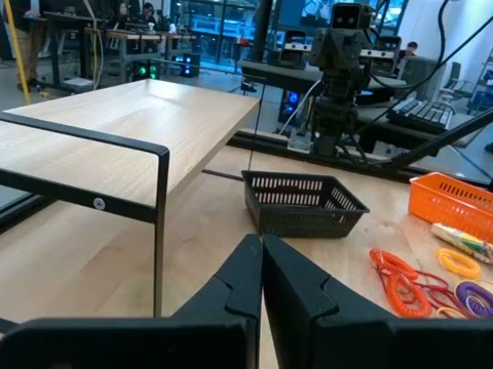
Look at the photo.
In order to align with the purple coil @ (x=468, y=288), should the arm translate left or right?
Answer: Right.
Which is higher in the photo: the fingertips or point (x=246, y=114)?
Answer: Point (x=246, y=114).
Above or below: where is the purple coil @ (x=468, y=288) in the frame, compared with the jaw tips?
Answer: Below.
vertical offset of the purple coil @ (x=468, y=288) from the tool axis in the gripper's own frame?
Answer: Down 195 millimetres.
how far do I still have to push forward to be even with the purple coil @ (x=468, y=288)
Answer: 237 millimetres.
